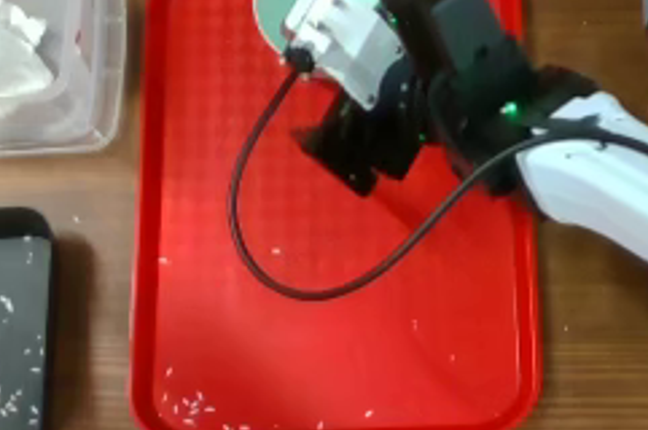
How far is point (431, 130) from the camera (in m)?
0.803
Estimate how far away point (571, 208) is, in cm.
67.2
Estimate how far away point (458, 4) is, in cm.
70.8
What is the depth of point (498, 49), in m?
0.730
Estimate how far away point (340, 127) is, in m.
0.822
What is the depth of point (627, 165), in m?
0.611
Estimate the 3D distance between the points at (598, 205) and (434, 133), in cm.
19.2
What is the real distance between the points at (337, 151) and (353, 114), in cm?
3.4
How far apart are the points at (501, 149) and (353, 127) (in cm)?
16.4
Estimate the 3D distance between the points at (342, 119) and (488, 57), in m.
0.137
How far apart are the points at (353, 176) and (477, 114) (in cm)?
14.6
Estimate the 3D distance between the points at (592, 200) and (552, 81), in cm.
10.0
